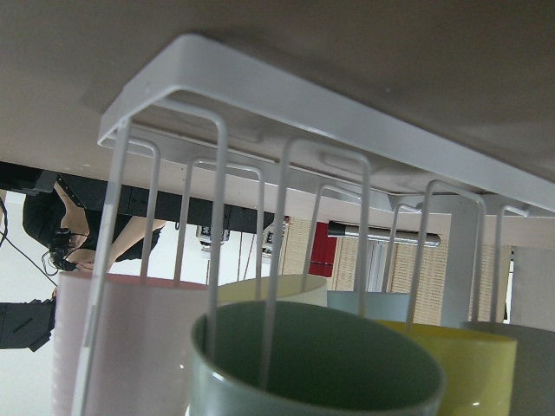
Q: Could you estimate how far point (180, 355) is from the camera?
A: I'd say 18.1 cm.
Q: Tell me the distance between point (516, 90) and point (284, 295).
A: The distance is about 14.5 cm.
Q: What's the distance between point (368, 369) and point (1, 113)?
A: Estimated: 24.6 cm.
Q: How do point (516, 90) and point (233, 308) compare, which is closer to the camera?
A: Point (516, 90), it seems.
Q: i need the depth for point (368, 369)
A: About 13.2 cm from the camera.
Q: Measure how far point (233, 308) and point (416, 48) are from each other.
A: About 9.3 cm apart.
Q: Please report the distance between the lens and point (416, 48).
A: It's 9.4 cm away.
